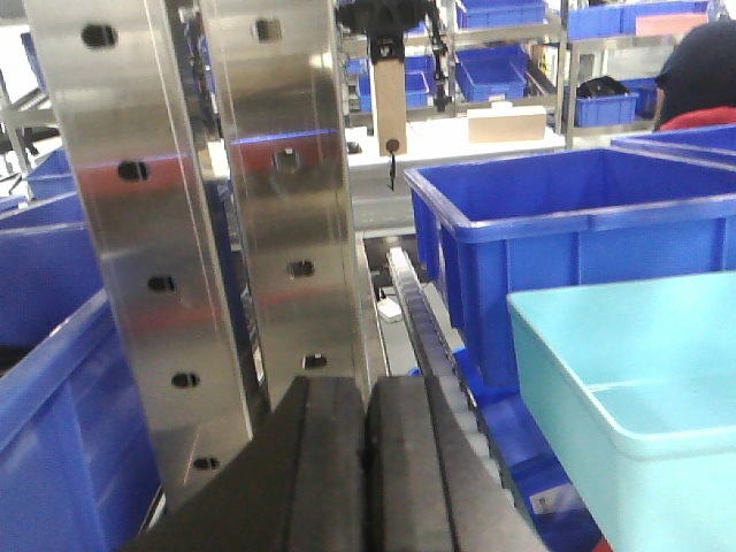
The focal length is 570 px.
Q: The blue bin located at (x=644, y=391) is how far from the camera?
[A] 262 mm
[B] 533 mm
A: B
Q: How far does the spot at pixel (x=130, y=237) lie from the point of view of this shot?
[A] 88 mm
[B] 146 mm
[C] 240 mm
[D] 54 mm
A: C
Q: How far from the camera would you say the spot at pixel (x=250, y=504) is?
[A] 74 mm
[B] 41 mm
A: A
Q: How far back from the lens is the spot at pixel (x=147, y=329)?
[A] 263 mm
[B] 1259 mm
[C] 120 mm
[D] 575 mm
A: A
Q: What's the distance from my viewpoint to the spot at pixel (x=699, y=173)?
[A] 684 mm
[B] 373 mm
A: A
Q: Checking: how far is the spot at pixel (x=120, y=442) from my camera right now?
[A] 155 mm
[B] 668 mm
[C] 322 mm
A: C
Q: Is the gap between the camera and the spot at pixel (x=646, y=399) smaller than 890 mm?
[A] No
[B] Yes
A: B
